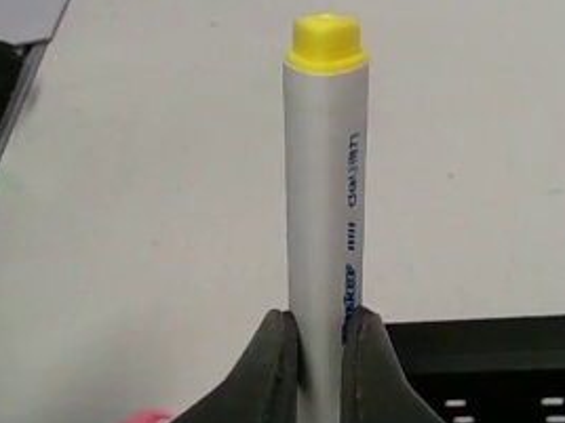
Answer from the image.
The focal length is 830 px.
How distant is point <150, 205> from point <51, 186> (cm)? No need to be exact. 8 centimeters.
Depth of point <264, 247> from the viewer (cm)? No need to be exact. 42 centimeters.
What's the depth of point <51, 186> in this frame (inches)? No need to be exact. 20 inches.
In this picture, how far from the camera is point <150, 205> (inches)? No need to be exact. 19 inches.
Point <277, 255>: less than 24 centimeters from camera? No.
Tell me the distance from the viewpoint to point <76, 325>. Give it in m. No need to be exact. 0.44 meters.
